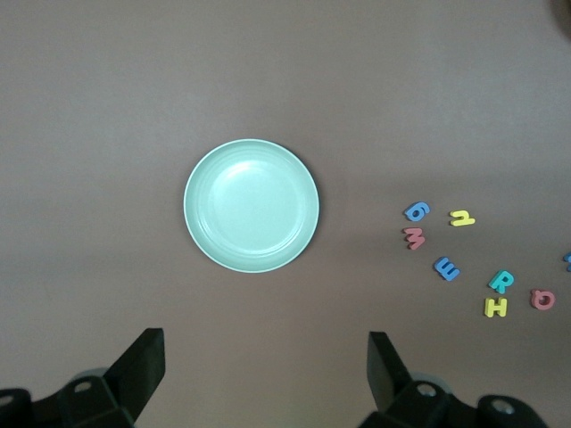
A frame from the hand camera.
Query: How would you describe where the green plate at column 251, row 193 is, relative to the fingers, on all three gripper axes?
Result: Left by 47 millimetres; up by 66 millimetres; forward by 369 millimetres
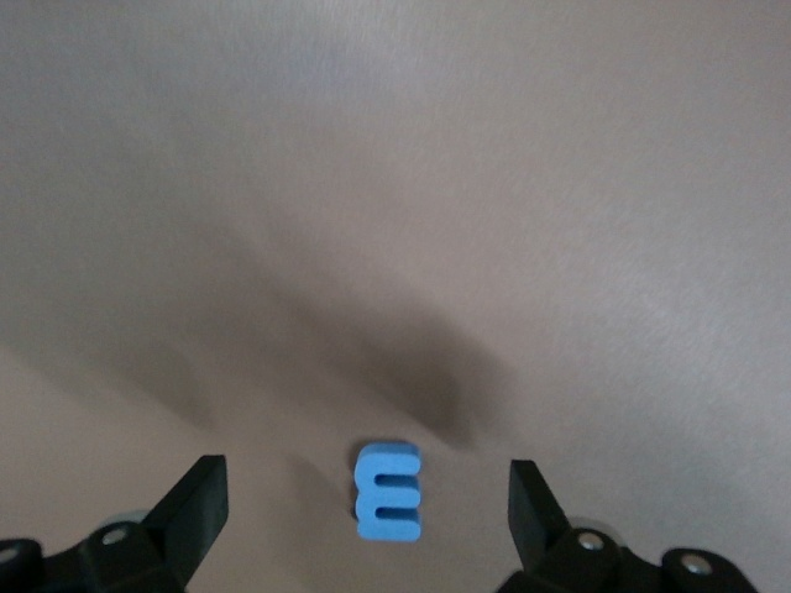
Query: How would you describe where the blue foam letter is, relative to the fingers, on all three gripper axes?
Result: Right by 7 millimetres; up by 3 millimetres; forward by 7 millimetres
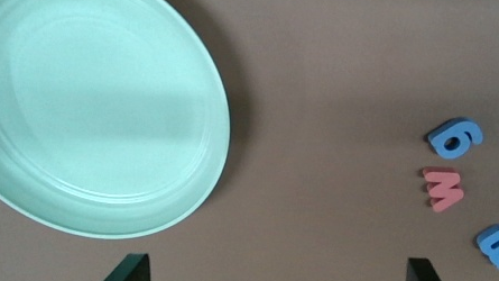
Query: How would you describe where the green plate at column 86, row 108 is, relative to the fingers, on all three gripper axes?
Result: Left by 145 millimetres; up by 53 millimetres; forward by 147 millimetres
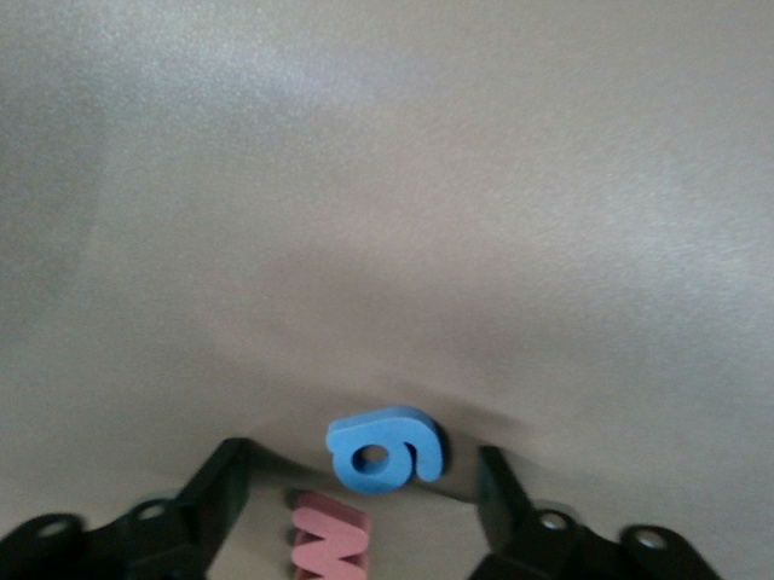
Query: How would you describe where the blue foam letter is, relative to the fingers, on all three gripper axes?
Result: Right by 14 millimetres; up by 25 millimetres; back by 25 millimetres
